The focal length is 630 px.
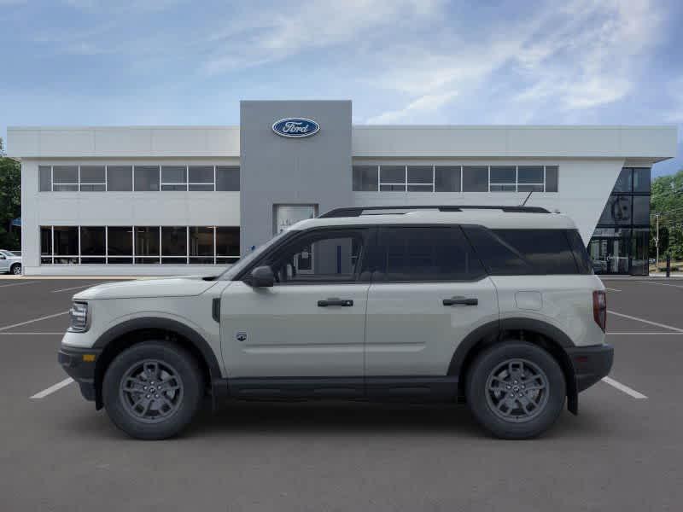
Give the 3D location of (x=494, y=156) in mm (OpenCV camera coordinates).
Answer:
(7875, -5111, 32219)

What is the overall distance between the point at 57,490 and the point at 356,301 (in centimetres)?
244

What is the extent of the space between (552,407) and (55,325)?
10730 millimetres

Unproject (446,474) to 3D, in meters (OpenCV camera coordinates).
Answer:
(0.71, 1.47, 4.21)

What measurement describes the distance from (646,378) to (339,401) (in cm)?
381

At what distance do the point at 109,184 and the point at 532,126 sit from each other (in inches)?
874

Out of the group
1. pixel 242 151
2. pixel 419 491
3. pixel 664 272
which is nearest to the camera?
pixel 419 491

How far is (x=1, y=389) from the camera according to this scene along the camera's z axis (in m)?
6.86

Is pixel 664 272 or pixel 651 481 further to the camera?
pixel 664 272

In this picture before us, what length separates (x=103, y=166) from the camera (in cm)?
3309

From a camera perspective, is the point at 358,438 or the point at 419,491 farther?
the point at 358,438

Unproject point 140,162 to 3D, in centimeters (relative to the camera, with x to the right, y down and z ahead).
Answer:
(-1056, -491, 3294)

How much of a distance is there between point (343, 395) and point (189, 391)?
1.21 m

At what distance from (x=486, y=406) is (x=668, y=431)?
5.34 ft

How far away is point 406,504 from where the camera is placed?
371 cm

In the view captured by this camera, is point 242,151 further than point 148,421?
Yes

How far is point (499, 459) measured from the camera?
454 cm

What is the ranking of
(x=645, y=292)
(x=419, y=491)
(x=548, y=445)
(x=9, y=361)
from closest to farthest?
(x=419, y=491)
(x=548, y=445)
(x=9, y=361)
(x=645, y=292)

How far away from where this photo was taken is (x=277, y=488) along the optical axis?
3973 mm

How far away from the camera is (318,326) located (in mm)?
4957

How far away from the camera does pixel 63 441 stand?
5.00 metres

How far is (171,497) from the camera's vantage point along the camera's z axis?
150 inches

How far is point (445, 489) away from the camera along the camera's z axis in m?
3.96
